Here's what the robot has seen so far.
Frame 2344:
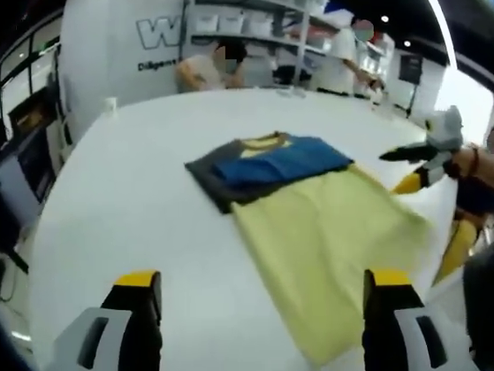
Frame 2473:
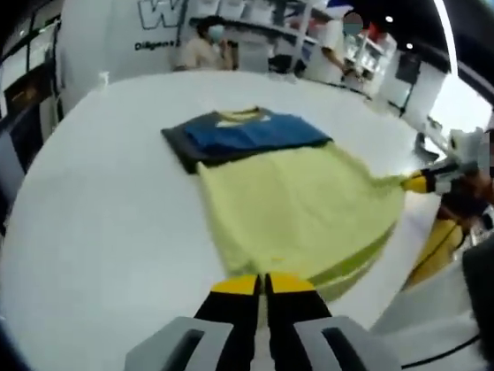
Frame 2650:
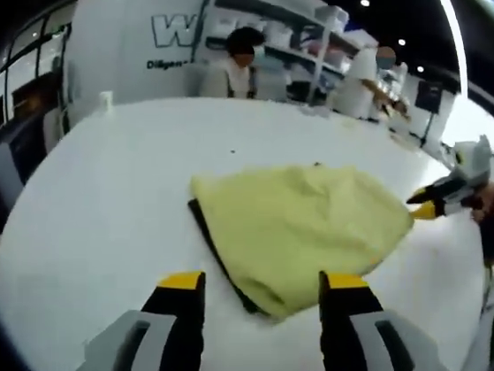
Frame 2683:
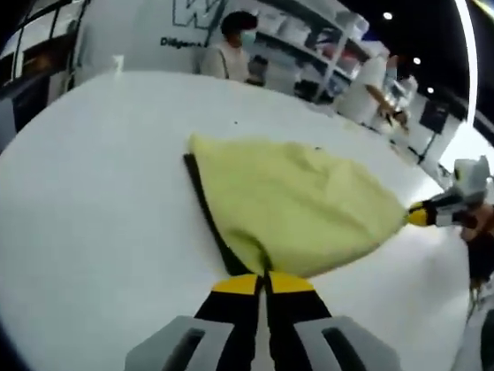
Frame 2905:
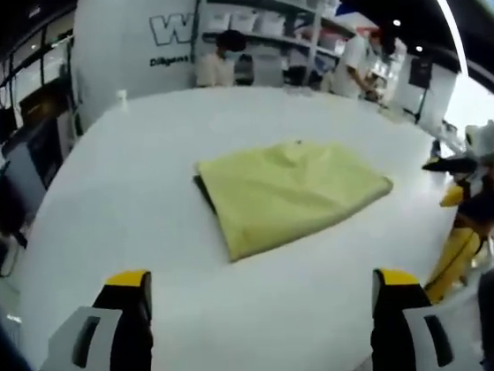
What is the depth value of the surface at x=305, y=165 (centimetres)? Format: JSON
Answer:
{"answer_cm": 37}
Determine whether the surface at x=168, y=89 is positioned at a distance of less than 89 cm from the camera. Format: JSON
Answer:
{"answer": false}
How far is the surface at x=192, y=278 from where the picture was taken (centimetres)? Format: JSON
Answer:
{"answer_cm": 19}
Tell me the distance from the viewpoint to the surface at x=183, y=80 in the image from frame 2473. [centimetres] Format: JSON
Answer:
{"answer_cm": 70}
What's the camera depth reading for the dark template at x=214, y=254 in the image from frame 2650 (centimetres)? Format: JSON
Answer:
{"answer_cm": 18}
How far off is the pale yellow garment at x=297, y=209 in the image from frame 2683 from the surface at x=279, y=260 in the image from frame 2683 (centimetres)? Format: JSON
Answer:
{"answer_cm": 6}
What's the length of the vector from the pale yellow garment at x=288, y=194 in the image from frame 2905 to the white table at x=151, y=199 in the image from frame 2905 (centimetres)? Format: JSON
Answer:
{"answer_cm": 22}
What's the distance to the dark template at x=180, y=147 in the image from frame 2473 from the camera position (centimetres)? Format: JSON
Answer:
{"answer_cm": 30}
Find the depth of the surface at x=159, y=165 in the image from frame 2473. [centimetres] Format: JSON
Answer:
{"answer_cm": 28}
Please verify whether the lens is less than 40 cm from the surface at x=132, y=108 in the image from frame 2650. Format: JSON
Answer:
{"answer": false}
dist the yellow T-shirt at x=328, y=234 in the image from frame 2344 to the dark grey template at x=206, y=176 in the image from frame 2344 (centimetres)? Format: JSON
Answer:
{"answer_cm": 22}
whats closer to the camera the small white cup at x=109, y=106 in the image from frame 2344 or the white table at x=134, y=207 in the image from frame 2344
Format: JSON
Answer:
{"answer": "white table"}
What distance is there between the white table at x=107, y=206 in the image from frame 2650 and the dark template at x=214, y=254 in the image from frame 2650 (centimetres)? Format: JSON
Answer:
{"answer_cm": 16}
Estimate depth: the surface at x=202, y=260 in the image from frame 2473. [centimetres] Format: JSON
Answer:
{"answer_cm": 18}
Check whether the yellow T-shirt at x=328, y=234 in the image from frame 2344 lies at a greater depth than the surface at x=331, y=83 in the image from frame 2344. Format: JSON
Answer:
{"answer": false}
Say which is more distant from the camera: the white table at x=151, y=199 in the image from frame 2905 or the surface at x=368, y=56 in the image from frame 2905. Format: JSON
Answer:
{"answer": "surface at x=368, y=56 in the image from frame 2905"}
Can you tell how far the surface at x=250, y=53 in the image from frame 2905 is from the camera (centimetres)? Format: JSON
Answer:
{"answer_cm": 225}
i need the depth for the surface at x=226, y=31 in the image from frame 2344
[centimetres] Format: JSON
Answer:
{"answer_cm": 158}
